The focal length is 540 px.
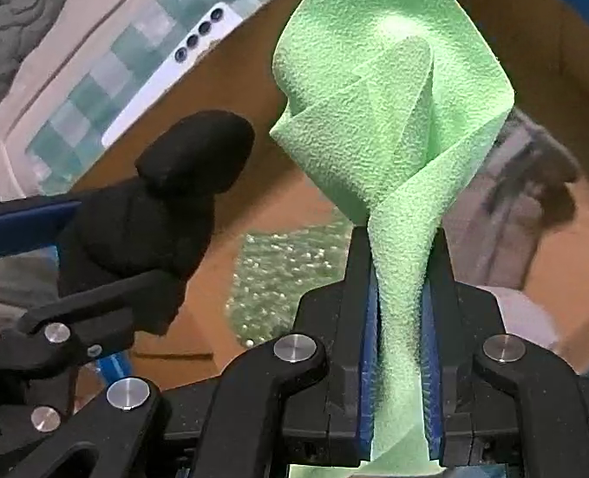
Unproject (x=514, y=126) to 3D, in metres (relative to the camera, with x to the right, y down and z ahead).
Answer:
(0.104, -0.051, 0.234)

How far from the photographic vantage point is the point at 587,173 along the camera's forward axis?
275 millimetres

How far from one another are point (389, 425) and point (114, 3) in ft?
3.10

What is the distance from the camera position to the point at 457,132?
112mm

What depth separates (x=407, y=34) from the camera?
0.372 feet

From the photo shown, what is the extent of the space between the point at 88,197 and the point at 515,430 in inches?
5.93

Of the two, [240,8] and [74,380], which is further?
[240,8]

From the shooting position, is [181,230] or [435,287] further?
[181,230]

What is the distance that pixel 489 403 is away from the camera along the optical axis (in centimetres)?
7.5

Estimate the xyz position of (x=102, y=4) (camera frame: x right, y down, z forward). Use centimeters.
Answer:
(-37.1, -40.6, 88.1)

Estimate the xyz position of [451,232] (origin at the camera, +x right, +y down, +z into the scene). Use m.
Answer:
(0.080, -0.002, 0.267)

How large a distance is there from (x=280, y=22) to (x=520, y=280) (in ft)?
0.63

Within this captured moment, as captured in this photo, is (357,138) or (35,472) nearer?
(35,472)

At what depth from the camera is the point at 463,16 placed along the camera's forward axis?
0.11 m

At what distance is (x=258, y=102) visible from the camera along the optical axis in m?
0.32

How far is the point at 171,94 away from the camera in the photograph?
279 mm

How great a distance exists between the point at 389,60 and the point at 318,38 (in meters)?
0.02

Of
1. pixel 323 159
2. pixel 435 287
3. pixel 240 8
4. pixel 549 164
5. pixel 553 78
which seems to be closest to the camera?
pixel 435 287

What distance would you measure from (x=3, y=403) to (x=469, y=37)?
14.4cm

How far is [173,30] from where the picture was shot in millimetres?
428

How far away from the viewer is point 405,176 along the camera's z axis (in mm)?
108

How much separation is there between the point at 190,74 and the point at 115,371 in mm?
161

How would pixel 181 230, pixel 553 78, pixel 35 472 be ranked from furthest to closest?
pixel 553 78 → pixel 181 230 → pixel 35 472
